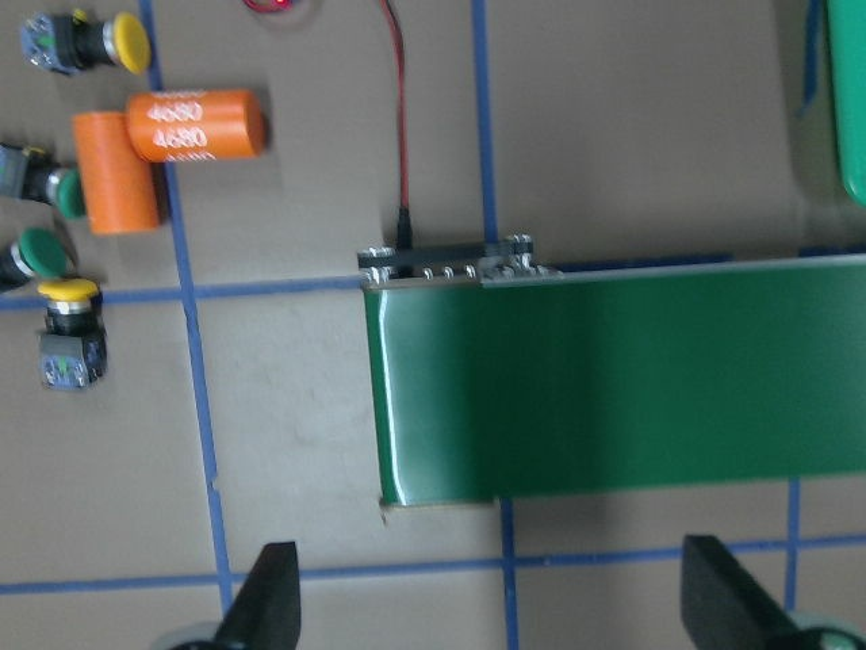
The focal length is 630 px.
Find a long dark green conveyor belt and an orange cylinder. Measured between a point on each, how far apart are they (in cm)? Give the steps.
Long dark green conveyor belt: at (587, 382), depth ≈ 40.2 cm
Orange cylinder: at (184, 125), depth ≈ 41.1 cm
Offset across the image ≈ 31.1 cm
Depth offset = 41.1 - 40.2 = 0.9 cm
Distance = √(offset across the image² + depth offset²) = √(31.1² + 0.9²) = 31.1 cm
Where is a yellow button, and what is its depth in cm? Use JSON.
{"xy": [79, 290], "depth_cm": 44.4}
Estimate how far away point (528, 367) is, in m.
0.399
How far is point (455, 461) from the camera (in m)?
0.406
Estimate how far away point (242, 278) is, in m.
0.457
